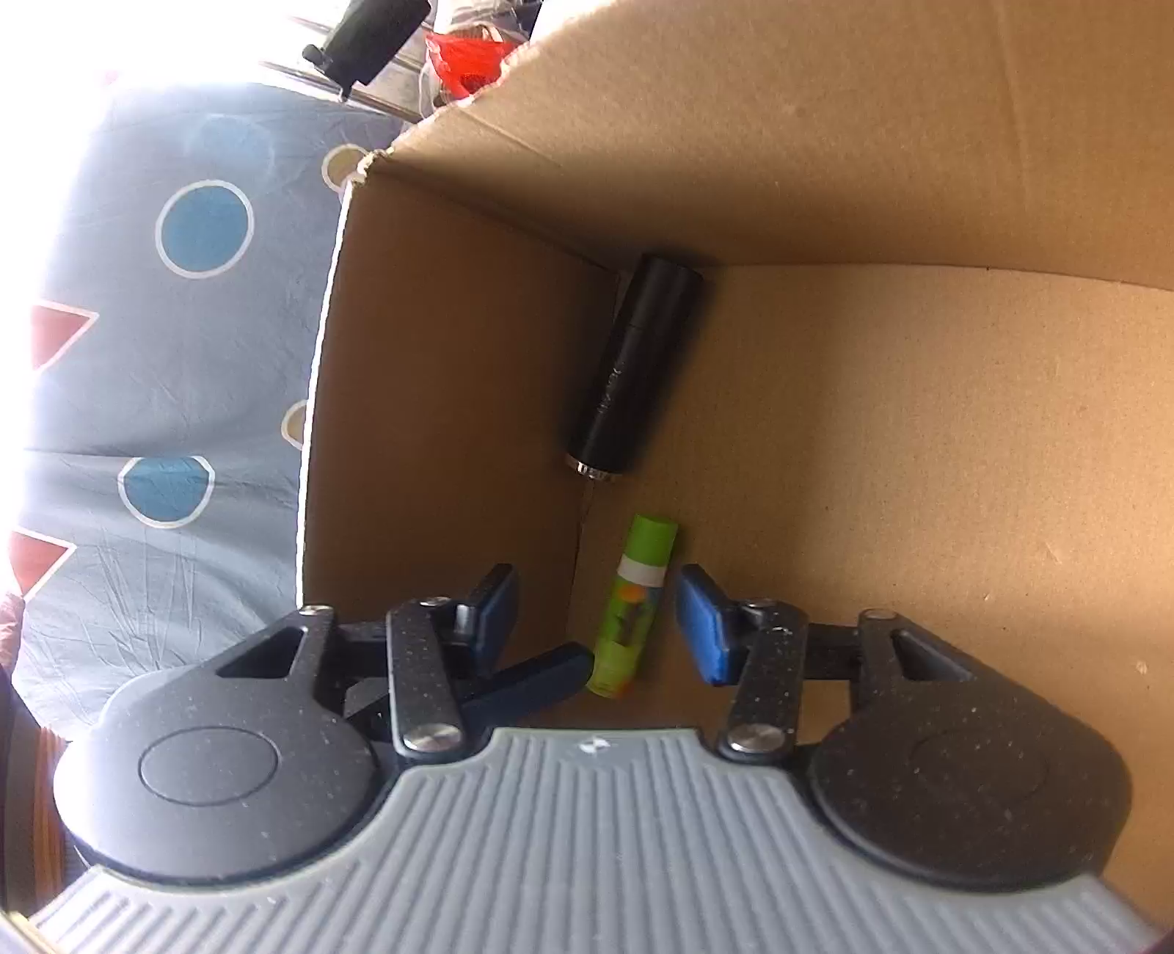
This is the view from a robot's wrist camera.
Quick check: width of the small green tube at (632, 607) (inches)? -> 0.7 inches.
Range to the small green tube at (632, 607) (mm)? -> 186 millimetres.
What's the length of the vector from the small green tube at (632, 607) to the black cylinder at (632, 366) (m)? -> 0.083 metres.
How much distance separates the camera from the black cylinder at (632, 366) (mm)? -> 185 millimetres.
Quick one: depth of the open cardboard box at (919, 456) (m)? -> 0.138 metres.
